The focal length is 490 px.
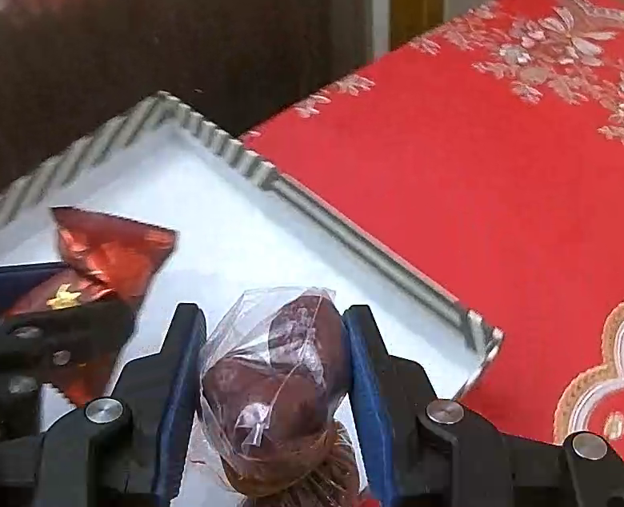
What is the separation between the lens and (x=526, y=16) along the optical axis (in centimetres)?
37.0

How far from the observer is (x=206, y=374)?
0.343 ft

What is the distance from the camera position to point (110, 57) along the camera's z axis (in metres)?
0.40

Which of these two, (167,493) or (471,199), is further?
(471,199)

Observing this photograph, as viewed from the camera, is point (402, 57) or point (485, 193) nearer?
point (485, 193)

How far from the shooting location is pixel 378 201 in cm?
25.8

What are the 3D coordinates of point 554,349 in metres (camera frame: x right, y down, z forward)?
(0.108, 0.045, 0.199)

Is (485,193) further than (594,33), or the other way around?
(594,33)

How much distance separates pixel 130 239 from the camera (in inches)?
6.84

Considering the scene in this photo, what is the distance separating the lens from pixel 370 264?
0.20 meters

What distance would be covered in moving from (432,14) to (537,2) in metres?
0.25

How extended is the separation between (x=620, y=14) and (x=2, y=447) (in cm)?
54.0

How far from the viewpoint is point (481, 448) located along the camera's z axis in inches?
2.89

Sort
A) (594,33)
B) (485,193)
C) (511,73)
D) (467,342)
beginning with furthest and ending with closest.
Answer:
(594,33) → (511,73) → (485,193) → (467,342)

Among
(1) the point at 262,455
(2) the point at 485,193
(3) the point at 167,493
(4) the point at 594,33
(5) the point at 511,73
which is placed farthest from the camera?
(4) the point at 594,33

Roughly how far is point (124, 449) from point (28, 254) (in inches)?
8.58

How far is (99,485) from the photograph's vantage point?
2.56 inches

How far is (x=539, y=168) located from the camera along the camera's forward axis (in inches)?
10.34

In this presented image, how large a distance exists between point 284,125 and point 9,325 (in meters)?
0.21

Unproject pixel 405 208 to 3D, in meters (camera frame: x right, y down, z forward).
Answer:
(0.049, -0.023, 0.253)

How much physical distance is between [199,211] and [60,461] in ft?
0.66

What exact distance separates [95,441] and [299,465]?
5.2 centimetres

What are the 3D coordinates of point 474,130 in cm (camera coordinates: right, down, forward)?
(10.1, -7.3, 28.6)
